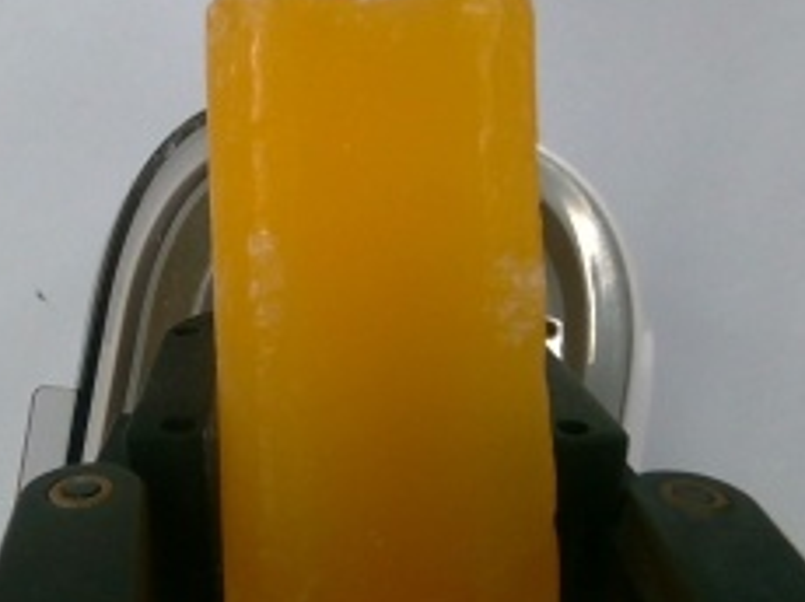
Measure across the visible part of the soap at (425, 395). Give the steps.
Actual size: about 3.3 cm
Endpoints: (217, 404), (542, 391)
Size in the image = sqrt((542 - 217)^2 + (404 - 391)^2) = 325 px
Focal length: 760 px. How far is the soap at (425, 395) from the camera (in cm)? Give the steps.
Distance from the camera = focal length * actual size / size in the image = 760 * 3.3 / 325 = 7.7 cm
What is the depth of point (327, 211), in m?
0.075
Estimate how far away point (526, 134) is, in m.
0.078
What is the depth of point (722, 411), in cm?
16.7
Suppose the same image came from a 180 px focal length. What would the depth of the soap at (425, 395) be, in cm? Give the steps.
Distance from the camera = focal length * actual size / size in the image = 180 * 3.3 / 325 = 1.8 cm
